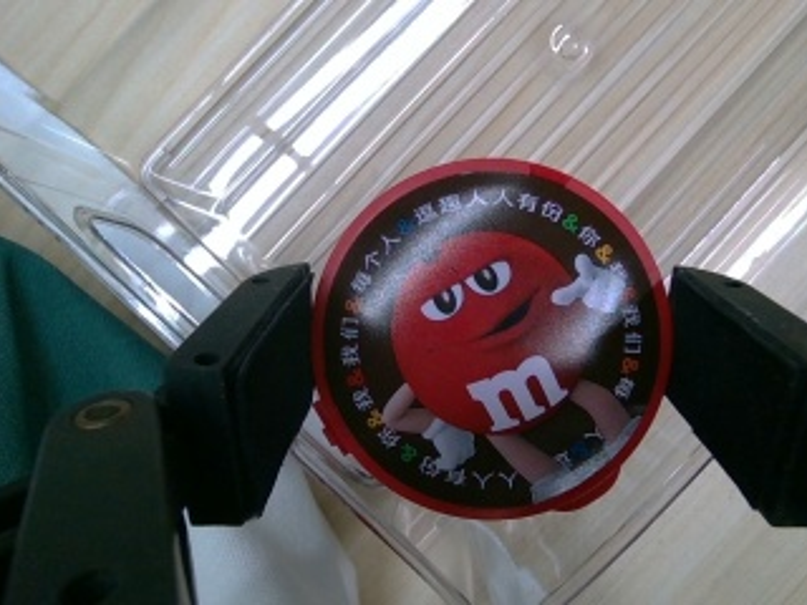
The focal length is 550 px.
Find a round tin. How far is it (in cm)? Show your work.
Position in the image: (493, 313)
Endpoints: (313, 339), (669, 339)
Span in pixels = 669 - 313 = 356 px
Actual span: about 6.2 cm
Depth = focal length * actual span / span in pixels = 550 * 6.2 / 356 = 9.6 cm
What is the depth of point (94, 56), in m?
0.176
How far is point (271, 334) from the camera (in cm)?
8.0
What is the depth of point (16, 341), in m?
0.128
